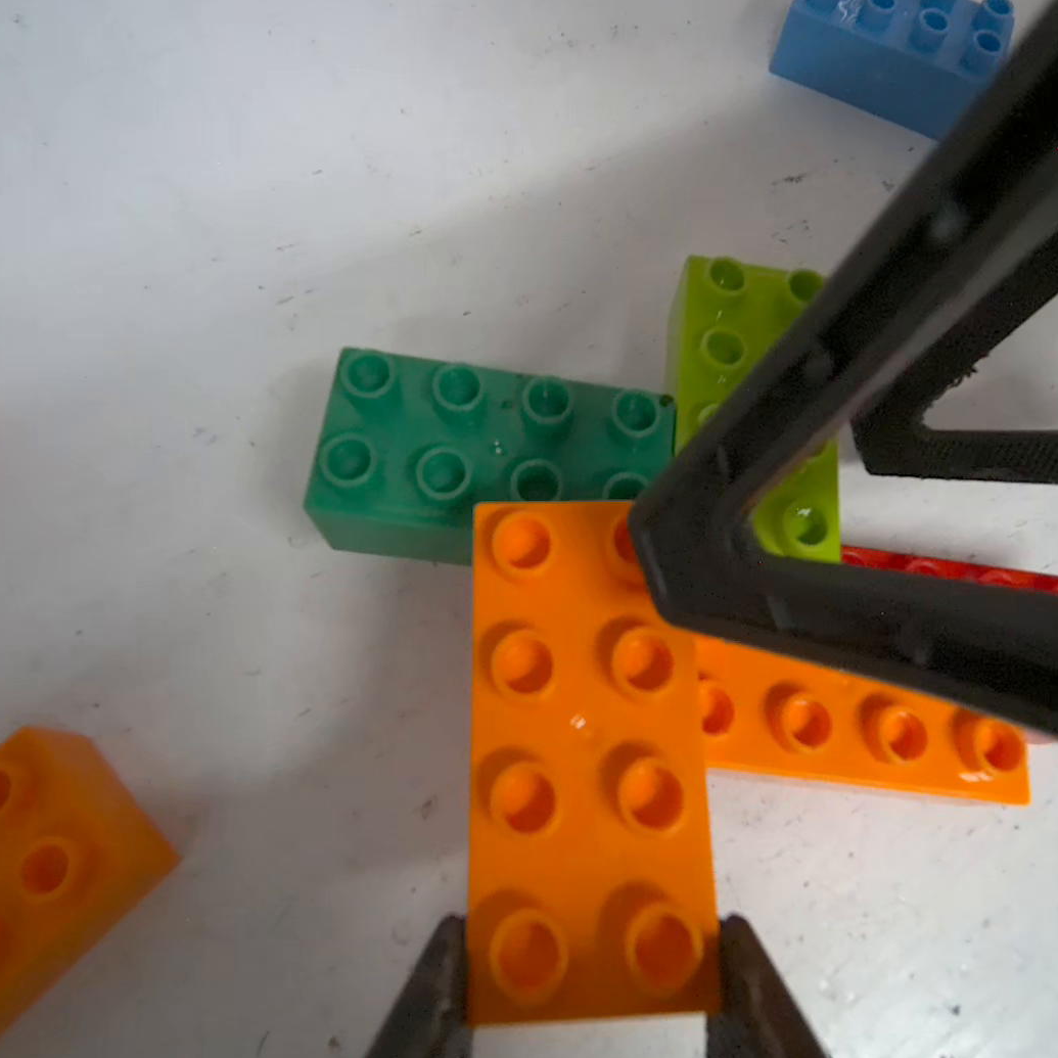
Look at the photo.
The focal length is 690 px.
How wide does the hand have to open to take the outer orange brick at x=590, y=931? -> Around 3.0 cm
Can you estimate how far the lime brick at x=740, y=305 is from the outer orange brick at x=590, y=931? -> Around 10.9 cm
